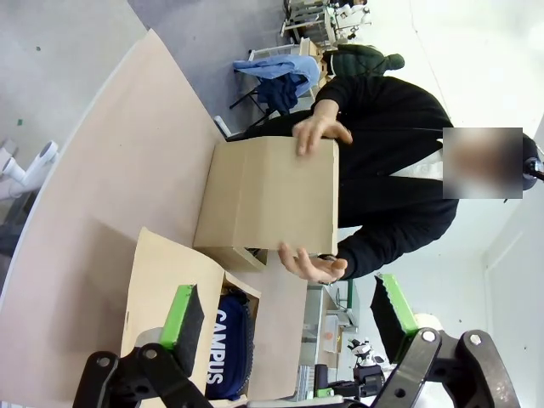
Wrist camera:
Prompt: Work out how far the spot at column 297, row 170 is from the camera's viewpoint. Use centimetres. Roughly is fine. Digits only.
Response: 58

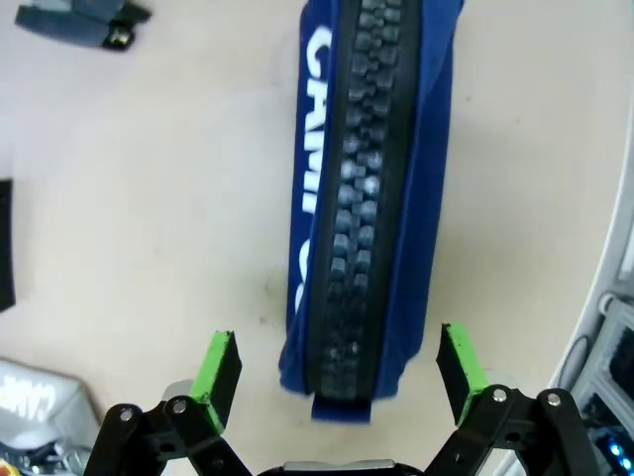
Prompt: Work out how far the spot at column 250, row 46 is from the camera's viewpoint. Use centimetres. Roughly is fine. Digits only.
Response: 19

